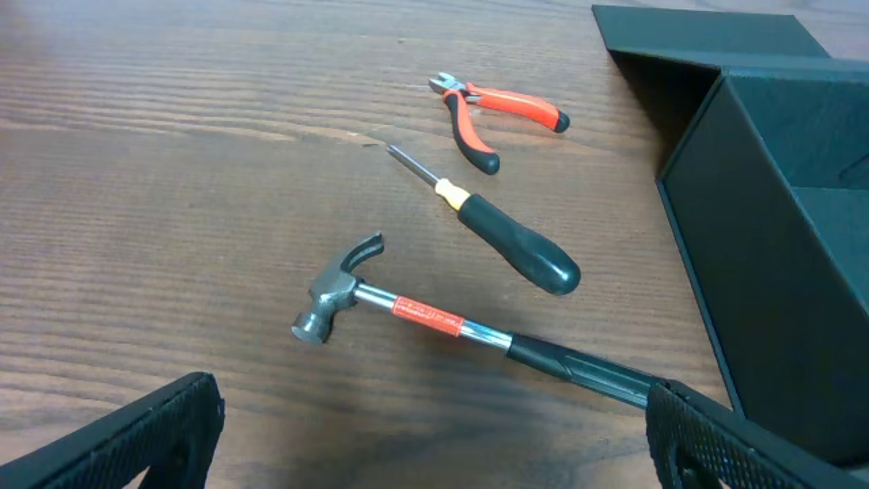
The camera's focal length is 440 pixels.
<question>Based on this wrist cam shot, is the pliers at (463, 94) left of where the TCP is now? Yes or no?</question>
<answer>no</answer>
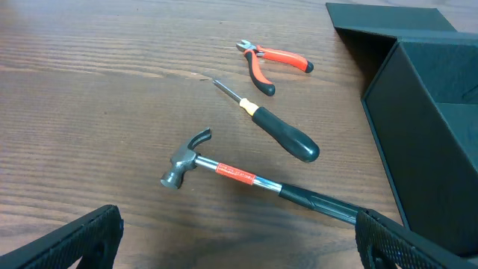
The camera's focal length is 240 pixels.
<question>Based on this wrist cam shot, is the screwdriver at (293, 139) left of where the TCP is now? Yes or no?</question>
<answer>no</answer>
